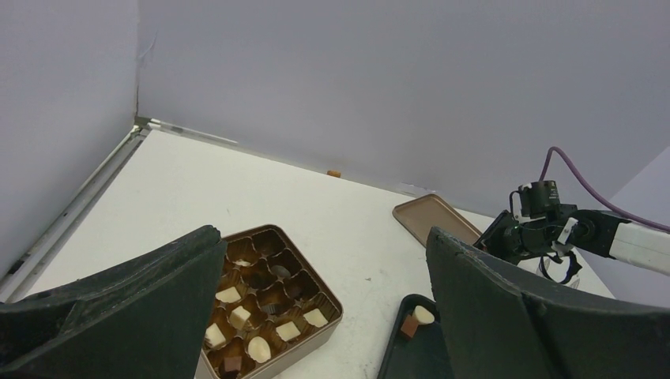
**How far from the chocolate at [239, 316] is the spot at [251, 54] (mm)? Just the number.**
485

**What depth does the camera see the chocolate at [239, 316] at (mm)? Just the number.**
418

**How far does the spot at [429, 183] lie from the point of view of this shot (mm)? Just the number.**
870

**The spot at [595, 133] vs the spot at [228, 31], which is nearer the lens?**
spot at [228, 31]

**I need the depth offset of the spot at [615, 163] relative to the spot at [169, 159], please. (in mm) Just the number.**
195

**Depth estimate for the spot at [299, 26], please. (in mm) Just the number.**
628

**How far from the camera would you say the spot at [251, 54] is (mm)? Just the number.**
657

